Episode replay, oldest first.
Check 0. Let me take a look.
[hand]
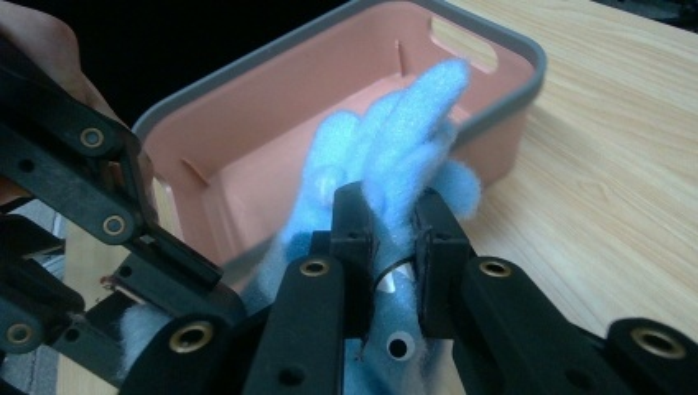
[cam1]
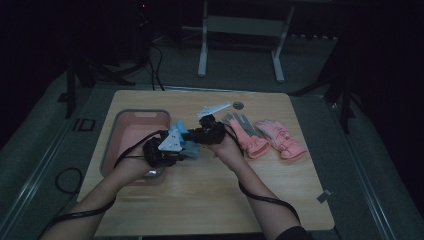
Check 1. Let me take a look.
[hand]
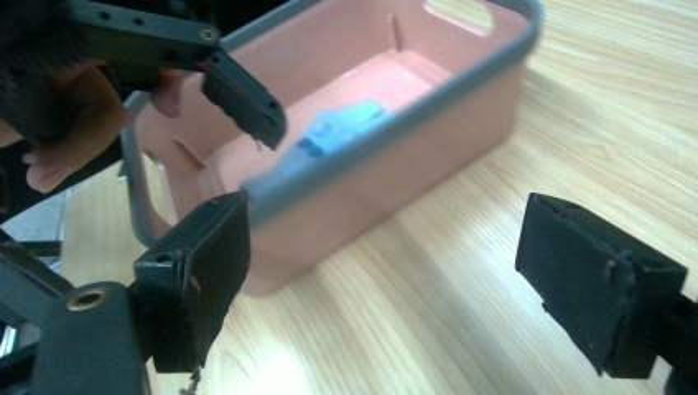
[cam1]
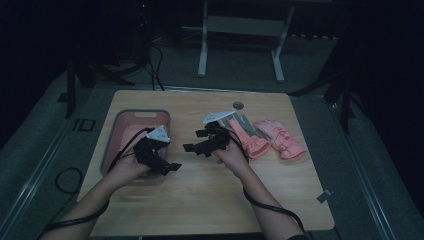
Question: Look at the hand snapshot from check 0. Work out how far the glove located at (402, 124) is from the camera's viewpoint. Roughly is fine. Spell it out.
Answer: eighty-nine millimetres

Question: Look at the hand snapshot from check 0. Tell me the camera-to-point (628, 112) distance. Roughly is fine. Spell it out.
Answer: two hundred eighty-one millimetres

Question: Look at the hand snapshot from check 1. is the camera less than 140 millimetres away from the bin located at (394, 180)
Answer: no

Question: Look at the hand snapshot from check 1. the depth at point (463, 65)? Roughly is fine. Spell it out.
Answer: three hundred one millimetres

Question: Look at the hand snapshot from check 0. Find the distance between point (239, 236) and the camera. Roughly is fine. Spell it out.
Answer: three hundred millimetres

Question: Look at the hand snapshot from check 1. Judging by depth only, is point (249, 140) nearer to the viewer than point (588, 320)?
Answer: no

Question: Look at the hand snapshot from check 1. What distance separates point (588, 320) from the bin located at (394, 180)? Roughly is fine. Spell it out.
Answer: one hundred sixty millimetres

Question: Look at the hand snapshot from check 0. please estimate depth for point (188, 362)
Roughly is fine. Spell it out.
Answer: forty-eight millimetres

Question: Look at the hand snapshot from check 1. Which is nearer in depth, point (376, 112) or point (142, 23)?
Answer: point (142, 23)

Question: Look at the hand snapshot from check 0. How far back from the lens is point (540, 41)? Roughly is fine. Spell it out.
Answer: three hundred fifty-seven millimetres

